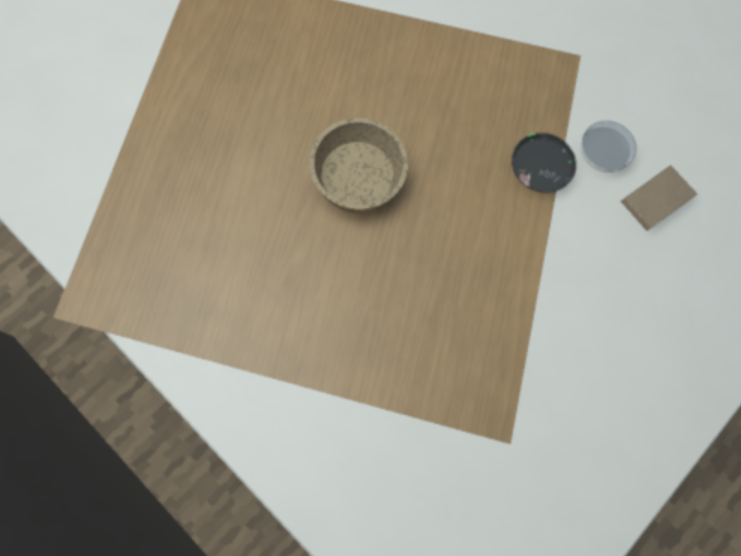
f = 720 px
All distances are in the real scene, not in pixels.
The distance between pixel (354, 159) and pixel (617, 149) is 270 mm.
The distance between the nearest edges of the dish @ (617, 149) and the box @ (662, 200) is 24 mm.
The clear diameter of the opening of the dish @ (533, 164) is 62 mm.
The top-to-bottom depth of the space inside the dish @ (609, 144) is 9 mm.
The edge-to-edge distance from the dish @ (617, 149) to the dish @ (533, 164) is 10 mm.
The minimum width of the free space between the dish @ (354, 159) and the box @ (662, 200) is 218 mm.
